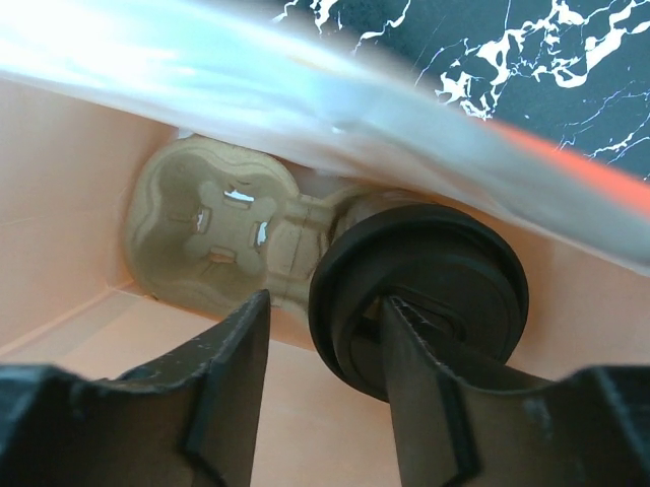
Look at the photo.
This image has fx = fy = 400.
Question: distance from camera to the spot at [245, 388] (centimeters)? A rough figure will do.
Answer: 10 centimeters

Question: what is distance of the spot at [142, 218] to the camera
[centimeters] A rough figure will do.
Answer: 25 centimeters

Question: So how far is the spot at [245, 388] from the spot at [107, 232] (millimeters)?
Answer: 171 millimeters

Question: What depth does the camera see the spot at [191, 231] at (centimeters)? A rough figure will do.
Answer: 28 centimeters

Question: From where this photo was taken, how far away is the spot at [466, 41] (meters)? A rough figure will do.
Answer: 0.26 meters

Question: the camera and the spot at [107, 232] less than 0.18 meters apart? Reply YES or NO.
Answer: NO

